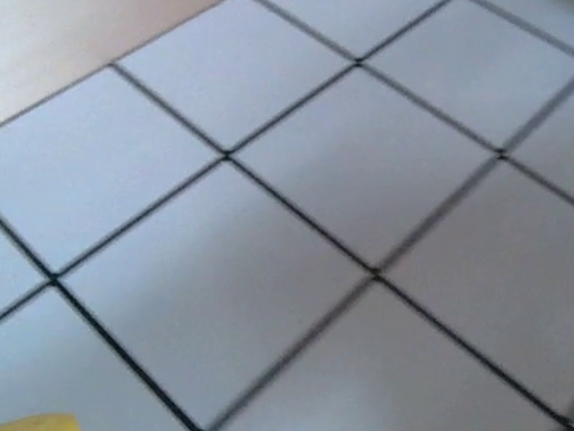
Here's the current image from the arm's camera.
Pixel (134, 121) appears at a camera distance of 0.341 metres.
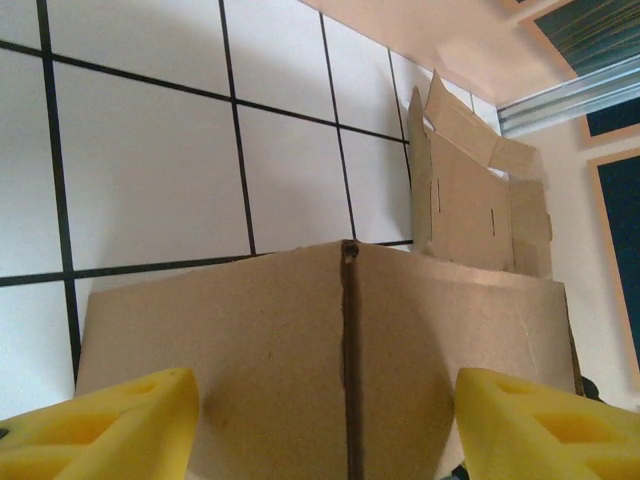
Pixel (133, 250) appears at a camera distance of 0.192 metres.
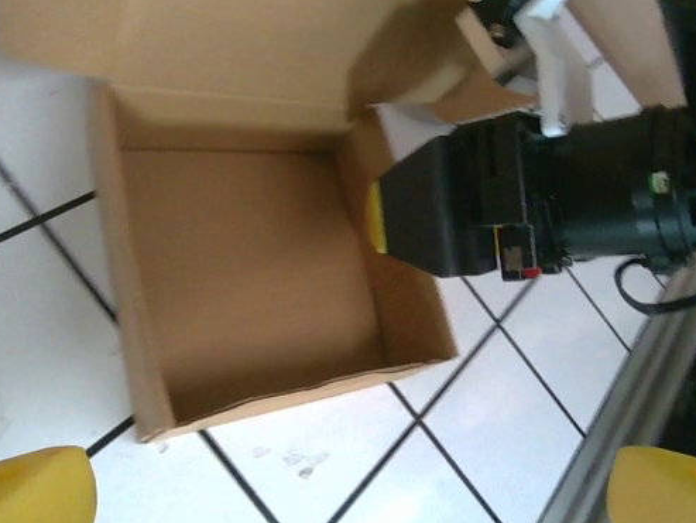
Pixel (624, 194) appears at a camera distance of 0.204 metres.
